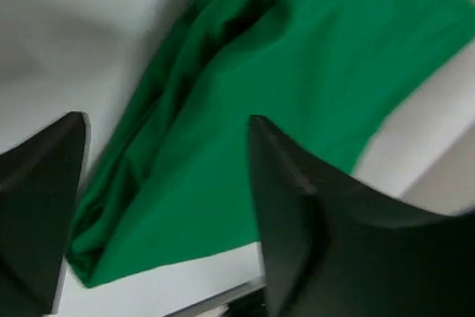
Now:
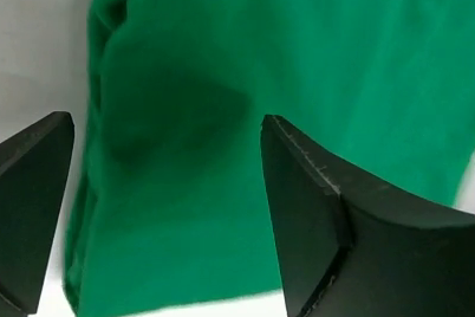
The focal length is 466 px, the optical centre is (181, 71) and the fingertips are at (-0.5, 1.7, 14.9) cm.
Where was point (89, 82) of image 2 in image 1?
[142, 81]
